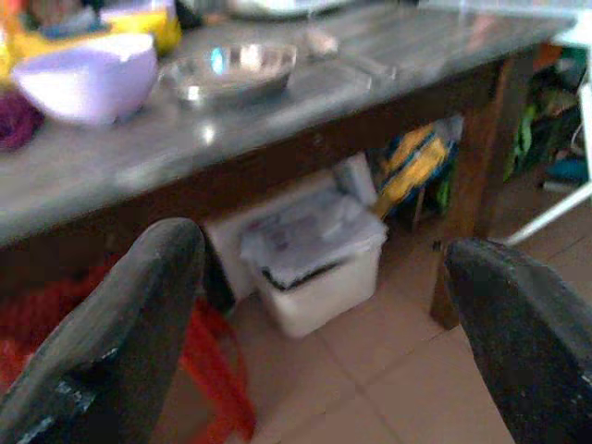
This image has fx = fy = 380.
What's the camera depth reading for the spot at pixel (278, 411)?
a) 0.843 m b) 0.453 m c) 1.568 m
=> a
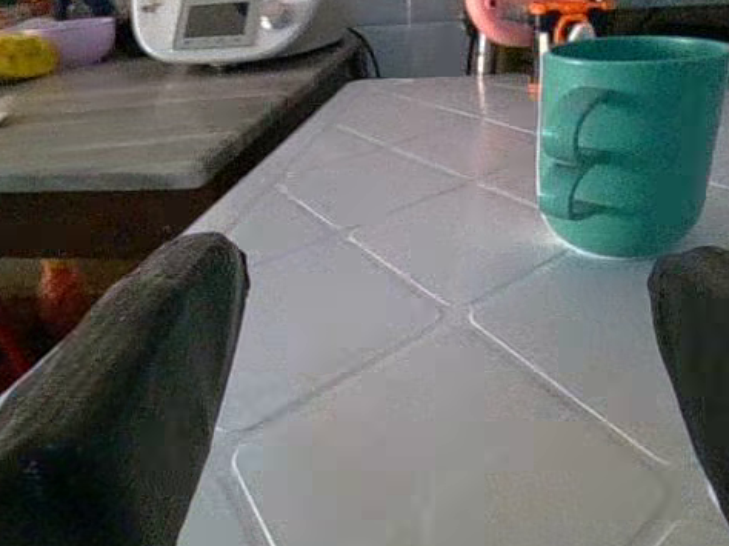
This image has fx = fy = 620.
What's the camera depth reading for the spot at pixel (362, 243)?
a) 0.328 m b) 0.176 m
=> a
